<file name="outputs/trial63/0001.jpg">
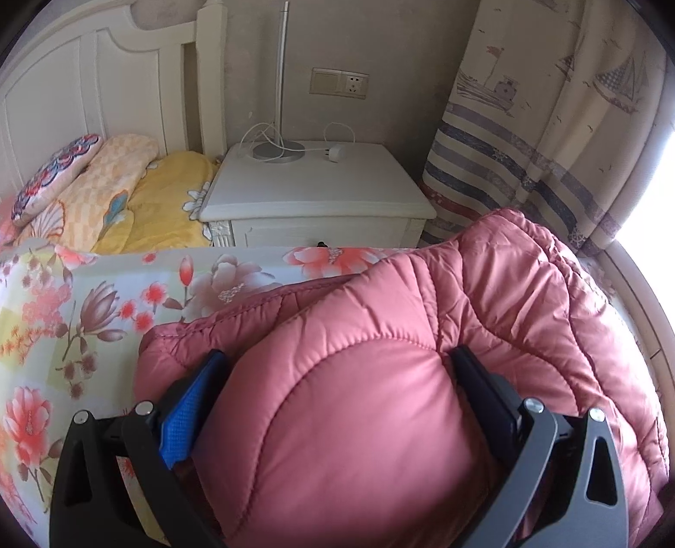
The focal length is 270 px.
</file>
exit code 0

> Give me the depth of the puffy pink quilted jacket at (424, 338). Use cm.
10
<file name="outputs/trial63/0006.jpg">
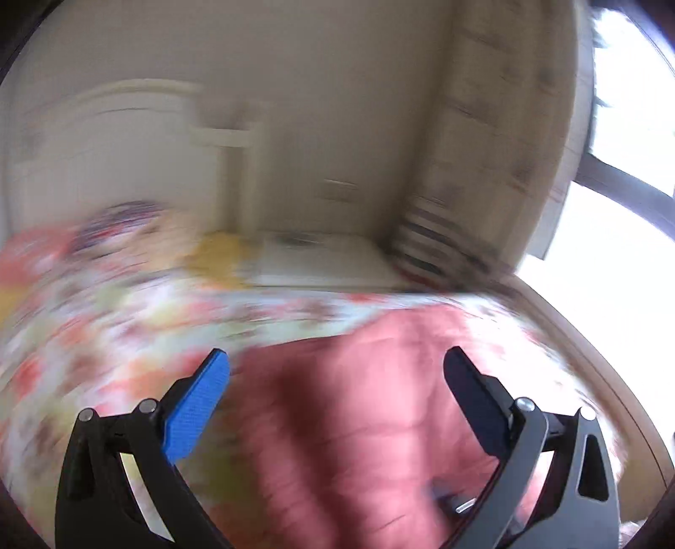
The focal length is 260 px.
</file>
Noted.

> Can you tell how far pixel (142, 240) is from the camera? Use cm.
69
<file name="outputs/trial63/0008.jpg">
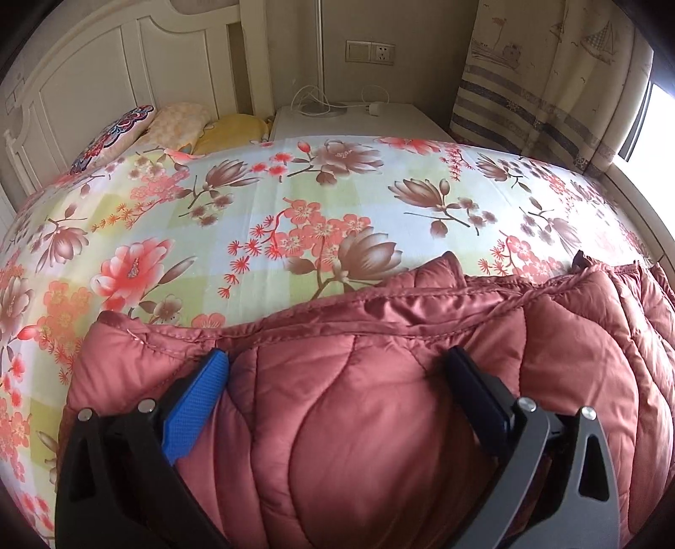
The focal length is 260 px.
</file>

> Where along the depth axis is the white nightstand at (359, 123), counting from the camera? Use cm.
69
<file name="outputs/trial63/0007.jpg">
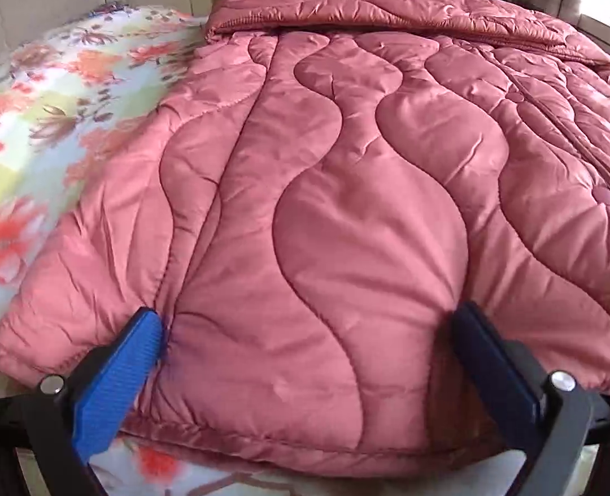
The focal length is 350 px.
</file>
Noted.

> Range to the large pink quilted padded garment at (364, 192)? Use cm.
14
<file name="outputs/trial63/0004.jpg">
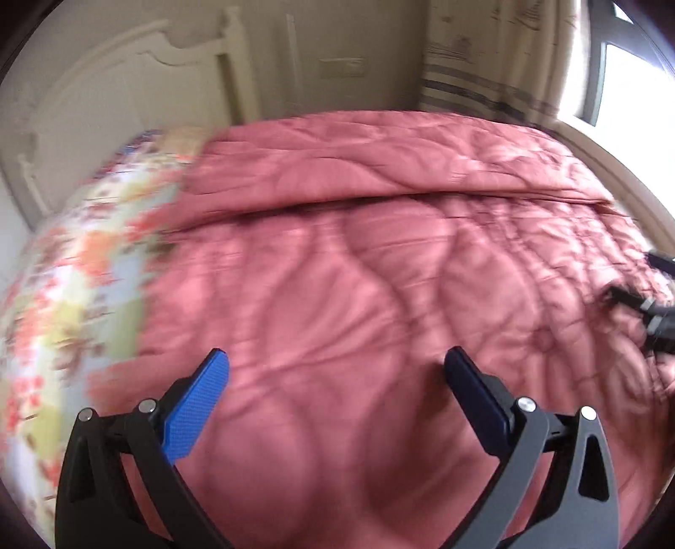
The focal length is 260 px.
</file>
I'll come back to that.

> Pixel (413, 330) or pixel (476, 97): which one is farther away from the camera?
pixel (476, 97)
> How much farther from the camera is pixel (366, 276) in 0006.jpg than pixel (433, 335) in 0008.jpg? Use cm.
83
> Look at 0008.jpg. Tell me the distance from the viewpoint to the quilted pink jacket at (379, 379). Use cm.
10
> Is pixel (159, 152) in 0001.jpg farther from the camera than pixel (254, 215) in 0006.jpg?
No.
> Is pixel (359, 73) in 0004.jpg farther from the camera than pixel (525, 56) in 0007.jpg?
Yes.
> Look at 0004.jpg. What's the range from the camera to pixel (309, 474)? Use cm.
8
